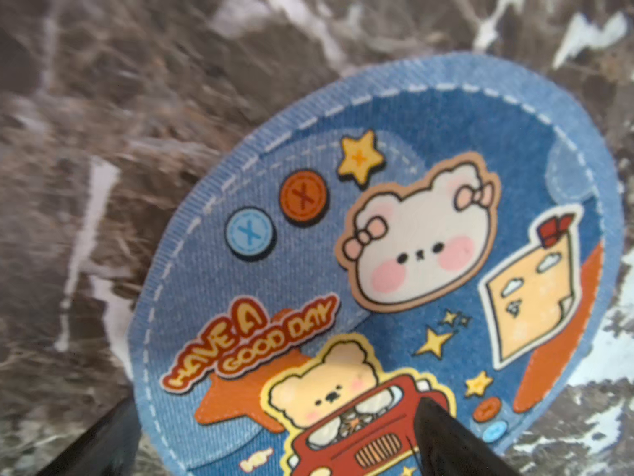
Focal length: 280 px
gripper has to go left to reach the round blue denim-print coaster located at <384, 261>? Nope.
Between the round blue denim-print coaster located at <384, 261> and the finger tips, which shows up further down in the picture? The finger tips.
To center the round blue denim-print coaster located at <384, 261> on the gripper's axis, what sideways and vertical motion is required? Right by 31 mm / up by 48 mm.
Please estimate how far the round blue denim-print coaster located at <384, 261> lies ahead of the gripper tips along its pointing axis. Approximately 11 mm.
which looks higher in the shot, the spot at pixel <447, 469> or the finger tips The finger tips.
